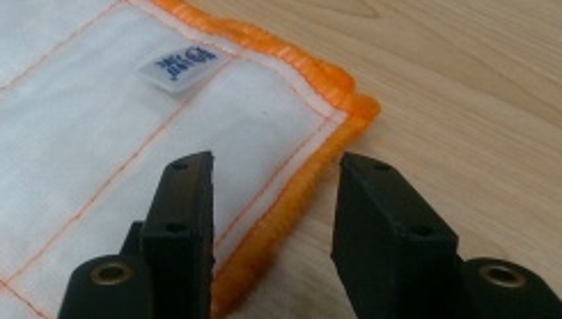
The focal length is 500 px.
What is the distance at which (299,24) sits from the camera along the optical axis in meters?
0.171

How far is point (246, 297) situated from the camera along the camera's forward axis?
121 millimetres

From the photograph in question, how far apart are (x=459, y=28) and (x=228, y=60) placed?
0.083 metres

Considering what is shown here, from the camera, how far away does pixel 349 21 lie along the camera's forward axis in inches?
6.88

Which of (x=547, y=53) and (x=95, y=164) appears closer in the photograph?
(x=95, y=164)

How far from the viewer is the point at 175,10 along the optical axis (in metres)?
0.160

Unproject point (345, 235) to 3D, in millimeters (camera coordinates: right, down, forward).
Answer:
(12, 14, 93)

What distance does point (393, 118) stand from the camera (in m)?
0.155

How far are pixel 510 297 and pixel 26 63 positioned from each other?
13.6 cm

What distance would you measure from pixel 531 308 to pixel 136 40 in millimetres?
129

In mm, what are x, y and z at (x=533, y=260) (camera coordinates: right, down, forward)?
(65, 26, 137)

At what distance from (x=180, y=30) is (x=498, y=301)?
125 mm

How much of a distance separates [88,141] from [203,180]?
0.061 meters

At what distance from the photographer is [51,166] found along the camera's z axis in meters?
0.127

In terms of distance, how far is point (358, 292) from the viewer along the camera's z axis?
0.283ft

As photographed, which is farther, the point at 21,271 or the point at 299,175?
the point at 299,175

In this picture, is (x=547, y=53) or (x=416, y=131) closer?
(x=416, y=131)

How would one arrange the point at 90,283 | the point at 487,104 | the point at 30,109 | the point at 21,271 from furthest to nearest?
1. the point at 487,104
2. the point at 30,109
3. the point at 21,271
4. the point at 90,283

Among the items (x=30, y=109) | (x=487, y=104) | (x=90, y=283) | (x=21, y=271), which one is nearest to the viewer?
(x=90, y=283)

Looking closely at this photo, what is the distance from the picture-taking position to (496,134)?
0.514ft

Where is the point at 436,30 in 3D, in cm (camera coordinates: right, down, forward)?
(5.2, -4.4, 17.7)

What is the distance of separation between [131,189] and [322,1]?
0.097m

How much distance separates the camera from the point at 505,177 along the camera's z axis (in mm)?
149
